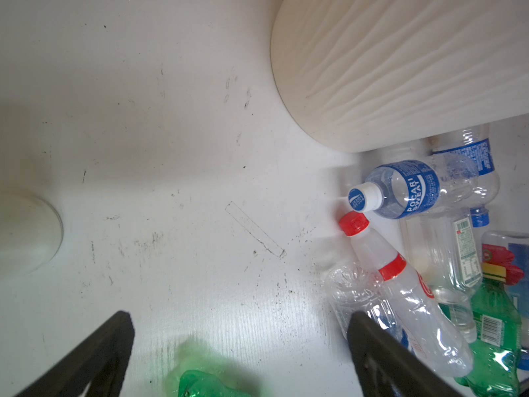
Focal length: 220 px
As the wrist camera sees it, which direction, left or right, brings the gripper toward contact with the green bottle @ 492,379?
Right
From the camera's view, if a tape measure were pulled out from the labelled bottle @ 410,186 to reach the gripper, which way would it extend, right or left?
Left
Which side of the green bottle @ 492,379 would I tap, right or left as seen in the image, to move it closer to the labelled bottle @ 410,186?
Right
